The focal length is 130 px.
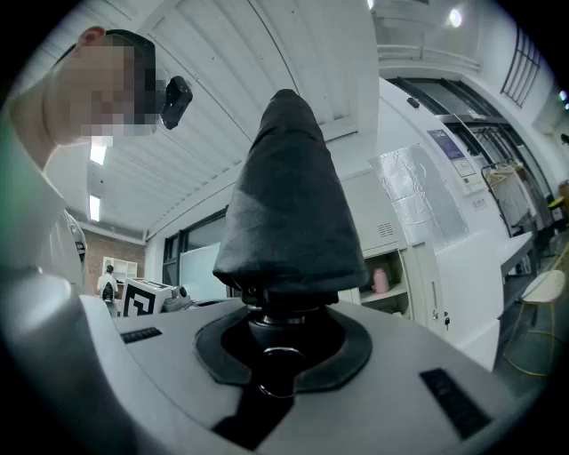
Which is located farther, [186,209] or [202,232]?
[202,232]

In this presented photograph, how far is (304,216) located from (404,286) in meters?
0.857

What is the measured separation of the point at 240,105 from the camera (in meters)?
1.079

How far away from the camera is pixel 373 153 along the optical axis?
3.833 ft

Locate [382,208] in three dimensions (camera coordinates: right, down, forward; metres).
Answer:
(0.511, -0.091, 0.619)

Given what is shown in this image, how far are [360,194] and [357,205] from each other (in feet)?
0.241

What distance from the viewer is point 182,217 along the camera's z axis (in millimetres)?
2296

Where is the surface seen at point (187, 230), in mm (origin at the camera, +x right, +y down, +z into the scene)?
(-2282, 117, 2694)

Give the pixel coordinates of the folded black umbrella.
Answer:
[289,205]

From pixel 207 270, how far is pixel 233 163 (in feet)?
5.924

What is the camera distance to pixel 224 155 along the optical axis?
1.617 m

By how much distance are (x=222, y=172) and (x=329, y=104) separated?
170.7 centimetres

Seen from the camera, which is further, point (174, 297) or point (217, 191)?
point (217, 191)

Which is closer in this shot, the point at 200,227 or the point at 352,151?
the point at 352,151

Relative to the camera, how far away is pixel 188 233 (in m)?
2.678

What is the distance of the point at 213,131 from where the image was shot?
1.280 metres

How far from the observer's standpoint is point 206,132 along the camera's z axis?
49.85 inches

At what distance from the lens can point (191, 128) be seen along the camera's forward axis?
3.796 ft
